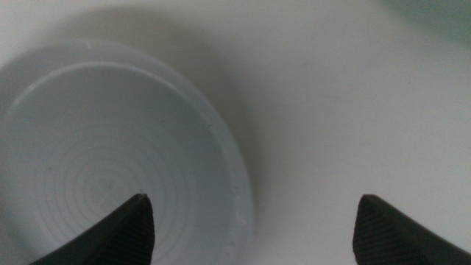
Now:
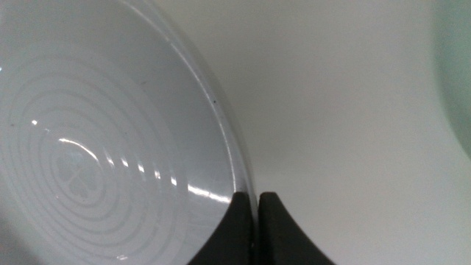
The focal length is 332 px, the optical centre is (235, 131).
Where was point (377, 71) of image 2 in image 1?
out of view
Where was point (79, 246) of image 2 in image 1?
out of view
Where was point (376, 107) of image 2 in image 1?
out of view
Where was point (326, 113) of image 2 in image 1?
out of view
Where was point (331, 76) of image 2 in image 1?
out of view
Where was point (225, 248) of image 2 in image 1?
on the gripper
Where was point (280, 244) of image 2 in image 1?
on the gripper
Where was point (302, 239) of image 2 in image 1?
on the gripper
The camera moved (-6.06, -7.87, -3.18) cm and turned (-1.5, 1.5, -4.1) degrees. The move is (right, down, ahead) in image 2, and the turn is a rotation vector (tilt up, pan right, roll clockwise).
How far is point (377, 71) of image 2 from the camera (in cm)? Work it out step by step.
Match in image 1: out of view, so can't triangulate
Depth by eye ≈ 20.7 cm
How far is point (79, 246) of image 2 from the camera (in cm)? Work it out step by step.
Match in image 1: out of view, so can't triangulate
Depth by eye ≈ 15.6 cm
